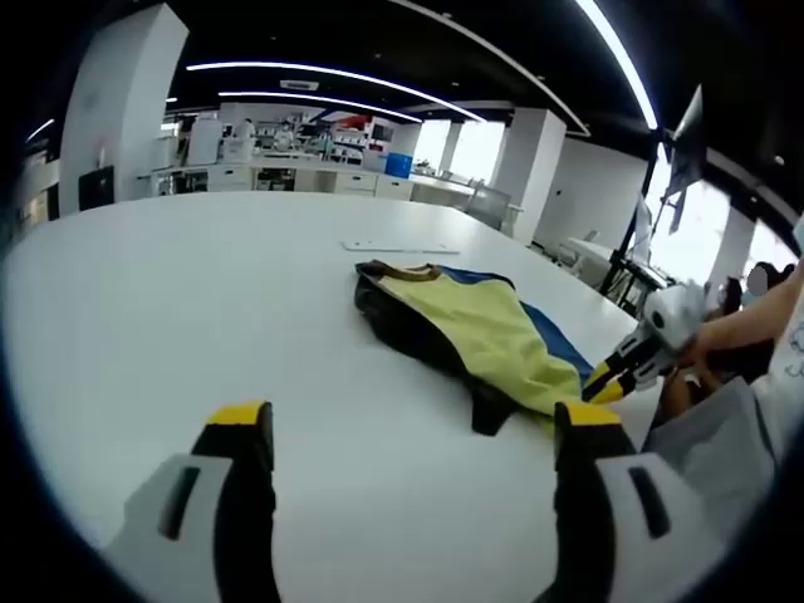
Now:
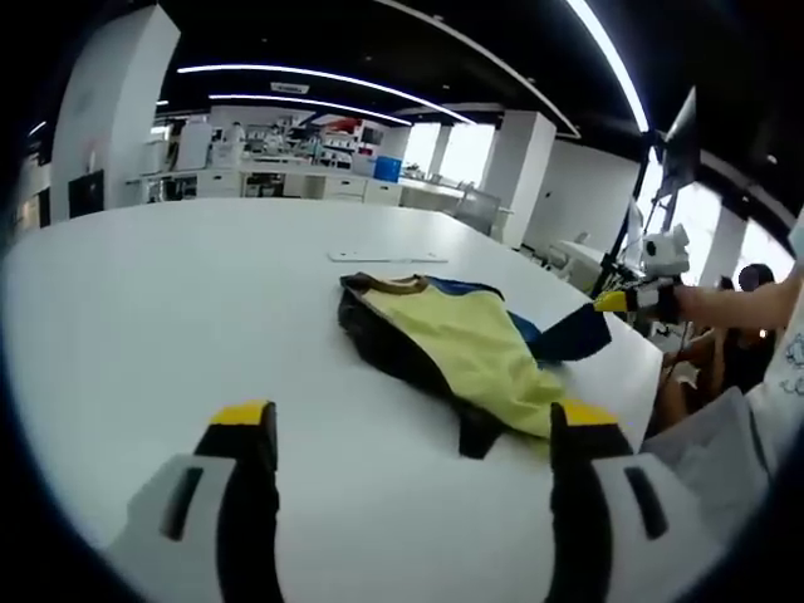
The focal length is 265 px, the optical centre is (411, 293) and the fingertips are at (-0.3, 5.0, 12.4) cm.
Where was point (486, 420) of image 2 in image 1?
[498, 397]
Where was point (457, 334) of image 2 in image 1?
[470, 319]
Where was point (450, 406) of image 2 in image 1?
[463, 383]
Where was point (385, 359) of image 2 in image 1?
[400, 340]
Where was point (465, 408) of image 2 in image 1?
[477, 385]
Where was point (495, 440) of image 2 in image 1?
[506, 418]
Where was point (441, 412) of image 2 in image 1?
[455, 390]
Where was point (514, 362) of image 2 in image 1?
[525, 345]
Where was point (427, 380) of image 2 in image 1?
[442, 359]
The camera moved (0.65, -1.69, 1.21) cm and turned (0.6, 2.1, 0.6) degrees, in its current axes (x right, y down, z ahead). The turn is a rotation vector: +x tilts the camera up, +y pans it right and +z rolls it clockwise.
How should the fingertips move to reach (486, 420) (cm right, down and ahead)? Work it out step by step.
In image 1: (498, 397)
Lens distortion: too large to triangulate
Depth ≈ 23.2 cm
Right of the camera ≈ 7.4 cm
Down from the camera ≈ 12.4 cm
From the fingertips = (right, down, depth) - fingertips = (7.4, 12.4, 23.2) - (-0.3, 5.0, 12.4) = (7.7, 7.4, 10.8) cm
Between the fingers? no
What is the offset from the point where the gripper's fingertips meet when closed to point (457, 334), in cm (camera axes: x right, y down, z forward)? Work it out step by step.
In image 1: (470, 319)
Lens distortion: small
Corrected for the turn = (470, 319) rotated by (-0.6, -2.1, -0.6) degrees = (460, 321)
Disparity in y = 321 - 334 = -13 px
Pixels from centre = 321 - 293 = 28 px
Depth = (focal length · move down - pixels from centre · move ahead) / disparity = (265 · (-1.69) - 28 · 1.21) / (-13) = (-447.85 - 33.88) / (-13) = -481.73 / (-13) = 37.1 cm
Right of the camera ≈ 6.6 cm
Down from the camera ≈ 5.8 cm
From the fingertips = (right, down, depth) - fingertips = (6.6, 5.8, 37.1) - (-0.3, 5.0, 12.4) = (6.9, 0.8, 24.7) cm
Between the fingers? no
